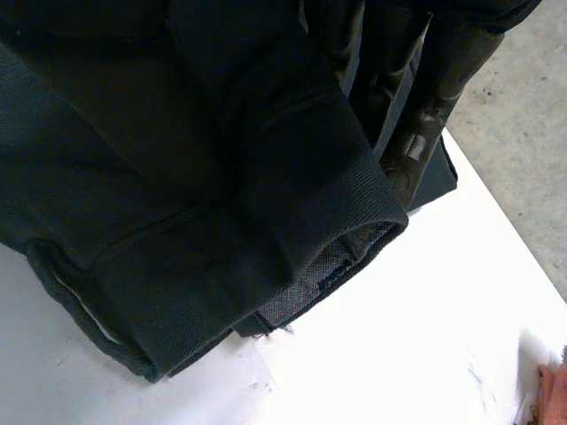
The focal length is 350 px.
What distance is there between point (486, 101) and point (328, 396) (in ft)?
1.771

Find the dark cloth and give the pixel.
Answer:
(176, 221)

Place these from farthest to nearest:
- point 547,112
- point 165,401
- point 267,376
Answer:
point 547,112, point 267,376, point 165,401

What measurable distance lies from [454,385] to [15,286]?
0.847ft

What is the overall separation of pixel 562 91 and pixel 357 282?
478 mm

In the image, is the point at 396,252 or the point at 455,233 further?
the point at 455,233

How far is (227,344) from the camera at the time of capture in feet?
0.486

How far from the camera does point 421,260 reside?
0.290 m

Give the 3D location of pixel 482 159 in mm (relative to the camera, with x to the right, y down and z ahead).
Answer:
(327, -81, 561)

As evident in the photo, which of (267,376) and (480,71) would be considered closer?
(267,376)

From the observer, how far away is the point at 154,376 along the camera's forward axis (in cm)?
11.4

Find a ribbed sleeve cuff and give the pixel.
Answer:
(345, 248)

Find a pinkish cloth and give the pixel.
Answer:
(551, 393)

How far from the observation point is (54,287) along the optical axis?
0.354 ft

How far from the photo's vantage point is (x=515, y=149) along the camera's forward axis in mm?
531

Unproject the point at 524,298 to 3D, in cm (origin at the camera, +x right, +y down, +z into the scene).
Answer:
(29.4, 10.7, 41.6)

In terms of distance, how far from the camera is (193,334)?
0.328ft

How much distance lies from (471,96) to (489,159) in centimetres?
10.5

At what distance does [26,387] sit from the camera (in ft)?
0.337

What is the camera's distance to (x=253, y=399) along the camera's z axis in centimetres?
14.4
